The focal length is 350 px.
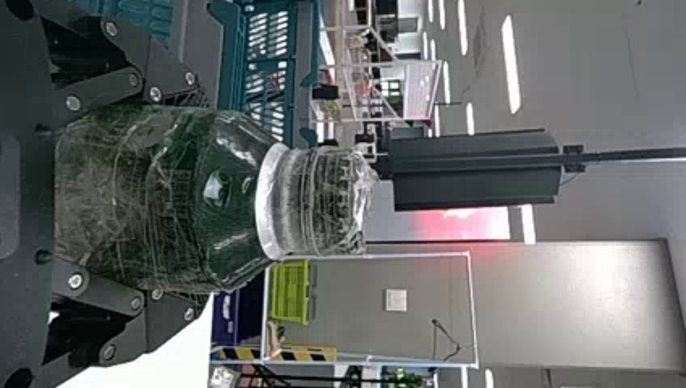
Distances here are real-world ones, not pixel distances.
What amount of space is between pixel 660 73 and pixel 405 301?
7.096ft

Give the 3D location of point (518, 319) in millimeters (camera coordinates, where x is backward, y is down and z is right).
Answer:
(-2005, 730, 978)

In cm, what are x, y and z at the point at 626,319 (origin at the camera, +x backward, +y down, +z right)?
(-192.3, 70.2, 154.0)

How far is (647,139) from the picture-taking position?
2248 mm

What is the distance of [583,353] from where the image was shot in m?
1.915

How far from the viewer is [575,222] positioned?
9.226 feet

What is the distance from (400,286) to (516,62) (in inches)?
144.19

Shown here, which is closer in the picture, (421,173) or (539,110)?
(421,173)

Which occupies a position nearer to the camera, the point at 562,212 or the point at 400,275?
the point at 400,275

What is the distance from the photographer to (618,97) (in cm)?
255.3

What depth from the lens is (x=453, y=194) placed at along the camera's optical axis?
61.31 inches

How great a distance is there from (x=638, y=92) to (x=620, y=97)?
0.156m

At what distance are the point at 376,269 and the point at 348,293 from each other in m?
0.227

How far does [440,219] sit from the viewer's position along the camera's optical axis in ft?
7.315

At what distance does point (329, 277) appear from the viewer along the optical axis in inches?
87.53

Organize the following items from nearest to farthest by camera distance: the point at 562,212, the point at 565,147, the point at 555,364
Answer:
1. the point at 565,147
2. the point at 555,364
3. the point at 562,212

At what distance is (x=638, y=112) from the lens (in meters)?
2.355

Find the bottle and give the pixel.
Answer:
(227, 189)
